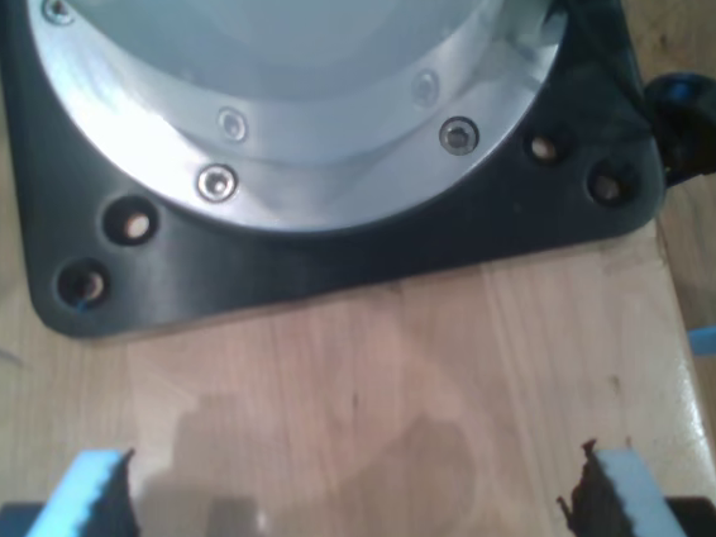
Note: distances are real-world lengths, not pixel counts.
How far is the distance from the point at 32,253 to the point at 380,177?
8.3 centimetres

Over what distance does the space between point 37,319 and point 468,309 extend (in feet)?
0.327

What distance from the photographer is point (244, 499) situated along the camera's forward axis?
0.174m

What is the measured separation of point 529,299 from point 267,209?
6.4 cm

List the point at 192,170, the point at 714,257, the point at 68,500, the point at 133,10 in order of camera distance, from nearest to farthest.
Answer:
the point at 133,10 < the point at 68,500 < the point at 192,170 < the point at 714,257

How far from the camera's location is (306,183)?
0.156 metres

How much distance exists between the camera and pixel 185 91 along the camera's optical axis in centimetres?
11.3

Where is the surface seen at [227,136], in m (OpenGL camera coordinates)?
(-0.022, 0.022, -0.130)

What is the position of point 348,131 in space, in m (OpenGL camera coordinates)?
(-0.002, 0.022, -0.123)

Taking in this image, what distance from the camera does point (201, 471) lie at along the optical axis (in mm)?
175

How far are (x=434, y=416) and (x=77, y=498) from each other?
0.280 ft

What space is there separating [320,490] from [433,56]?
10.6 cm

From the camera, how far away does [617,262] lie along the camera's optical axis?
0.590 feet

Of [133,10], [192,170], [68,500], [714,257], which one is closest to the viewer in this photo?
[133,10]

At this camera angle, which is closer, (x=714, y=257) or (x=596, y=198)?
(x=596, y=198)

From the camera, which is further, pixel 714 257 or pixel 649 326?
pixel 714 257

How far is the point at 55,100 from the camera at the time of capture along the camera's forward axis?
0.596 ft

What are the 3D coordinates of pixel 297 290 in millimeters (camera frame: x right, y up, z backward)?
(-14, -5, -177)

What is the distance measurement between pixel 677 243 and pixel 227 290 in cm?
95.5

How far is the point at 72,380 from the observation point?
0.586 feet

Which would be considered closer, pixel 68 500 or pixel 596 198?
pixel 68 500

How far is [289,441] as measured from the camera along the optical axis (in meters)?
0.176

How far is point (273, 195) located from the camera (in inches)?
6.38
